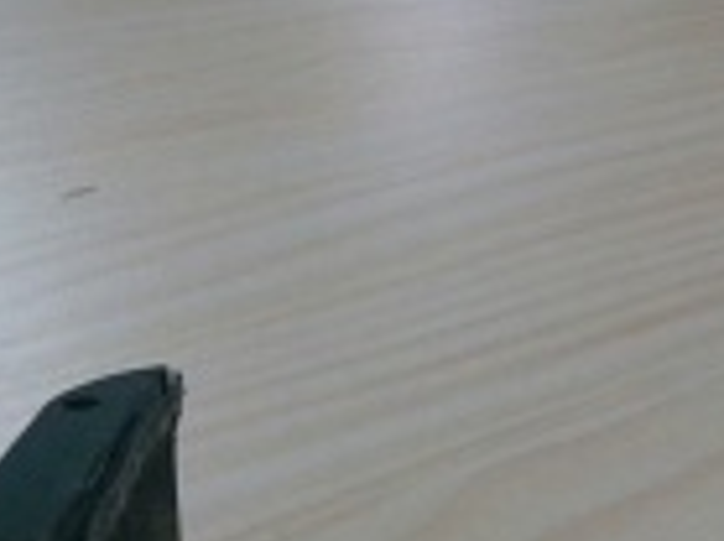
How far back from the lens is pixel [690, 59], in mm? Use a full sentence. The depth of pixel [690, 59] is 332 millimeters.
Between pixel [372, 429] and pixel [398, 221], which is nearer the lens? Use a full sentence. Looking at pixel [398, 221] and pixel [372, 429], the camera sits closer to pixel [372, 429].
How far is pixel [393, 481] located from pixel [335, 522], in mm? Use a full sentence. Between pixel [393, 481] and pixel [335, 522], the distance is 13 millimeters.
